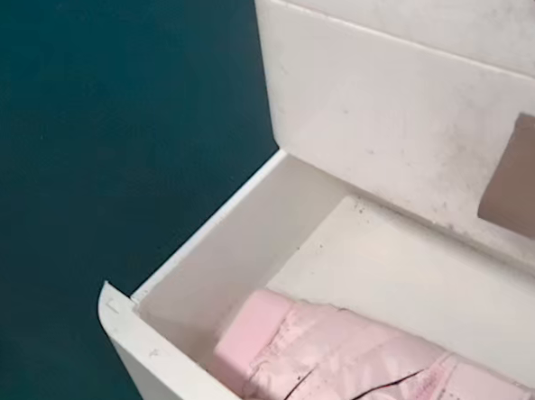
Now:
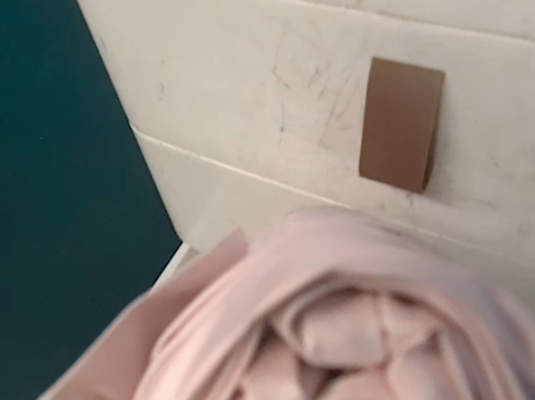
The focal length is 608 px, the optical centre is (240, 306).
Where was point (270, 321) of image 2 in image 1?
moved
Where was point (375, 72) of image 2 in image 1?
out of view
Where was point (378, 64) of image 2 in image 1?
out of view
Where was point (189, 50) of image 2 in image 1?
out of view
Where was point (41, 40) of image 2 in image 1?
out of view
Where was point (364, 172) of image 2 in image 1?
out of view
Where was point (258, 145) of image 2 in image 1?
out of view
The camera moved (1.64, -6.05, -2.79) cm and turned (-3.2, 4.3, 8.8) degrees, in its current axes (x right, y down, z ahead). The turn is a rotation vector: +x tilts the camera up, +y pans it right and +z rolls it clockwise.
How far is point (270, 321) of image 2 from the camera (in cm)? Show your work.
Same point in image 1: it moved, so can't triangulate
Depth: about 7.0 cm
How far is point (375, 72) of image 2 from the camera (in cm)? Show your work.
Same point in image 1: out of view, so can't triangulate
Depth: about 17.9 cm
